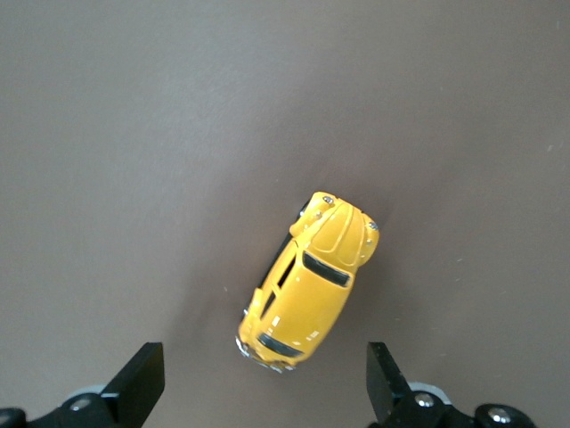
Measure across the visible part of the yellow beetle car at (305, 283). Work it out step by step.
Physical size ≈ 4.6 cm
Edges: (271, 265), (343, 305)
Apparent size = √((343 − 271)² + (305 − 265)²) = 82 px
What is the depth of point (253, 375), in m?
0.219
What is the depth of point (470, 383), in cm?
23.5
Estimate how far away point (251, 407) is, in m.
0.222
